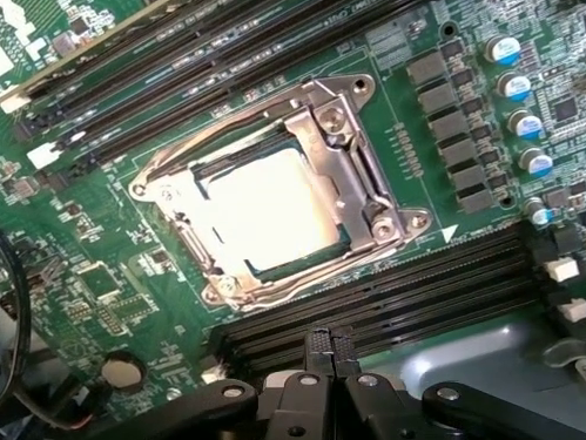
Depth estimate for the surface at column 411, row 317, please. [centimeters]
19.6
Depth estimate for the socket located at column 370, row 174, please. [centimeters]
16.6
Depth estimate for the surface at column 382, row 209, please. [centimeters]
17.3
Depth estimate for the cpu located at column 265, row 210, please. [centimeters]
17.4
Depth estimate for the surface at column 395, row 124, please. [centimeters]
16.1
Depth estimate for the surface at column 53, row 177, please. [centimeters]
16.5
